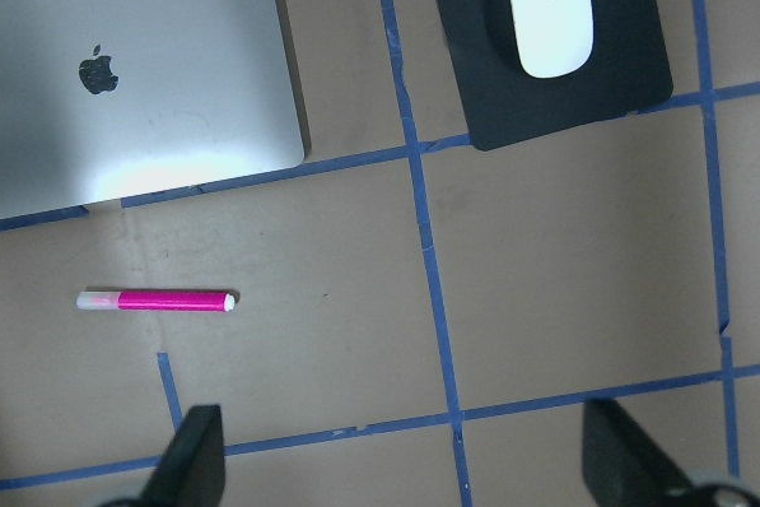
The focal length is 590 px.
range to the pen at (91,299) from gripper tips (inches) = 16.9
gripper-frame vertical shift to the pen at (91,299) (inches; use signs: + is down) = 2.6
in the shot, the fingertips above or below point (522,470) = above
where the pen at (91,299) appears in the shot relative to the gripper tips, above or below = above
